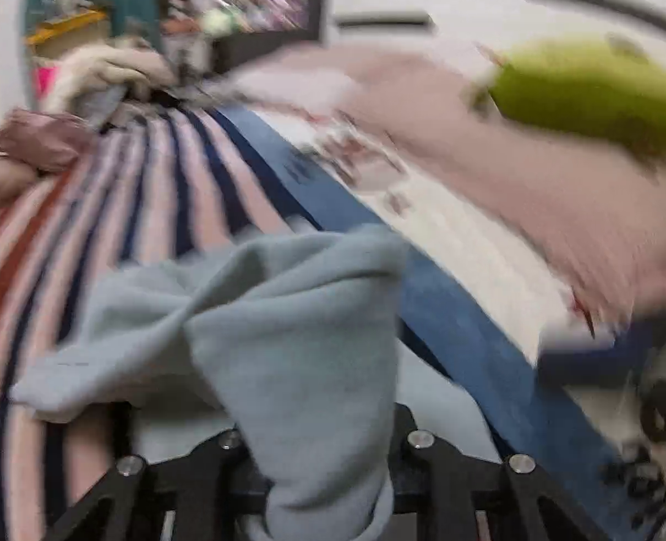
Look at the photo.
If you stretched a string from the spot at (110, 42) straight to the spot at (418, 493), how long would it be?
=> 289.3cm.
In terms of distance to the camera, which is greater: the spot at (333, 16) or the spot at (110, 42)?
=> The spot at (110, 42).
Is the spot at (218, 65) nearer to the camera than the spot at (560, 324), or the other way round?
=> The spot at (560, 324).
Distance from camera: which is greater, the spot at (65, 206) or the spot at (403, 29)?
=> The spot at (403, 29).
